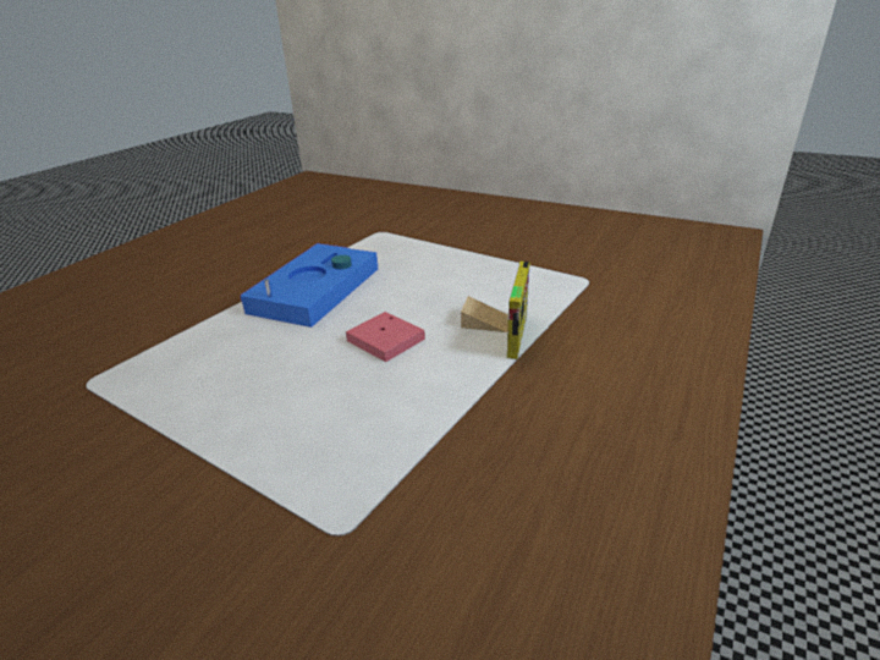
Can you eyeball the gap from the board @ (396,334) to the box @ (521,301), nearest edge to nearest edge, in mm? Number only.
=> 99
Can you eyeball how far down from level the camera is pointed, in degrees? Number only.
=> 31
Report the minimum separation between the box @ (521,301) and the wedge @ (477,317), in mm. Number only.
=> 6
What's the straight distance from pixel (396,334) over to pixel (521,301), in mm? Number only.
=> 151
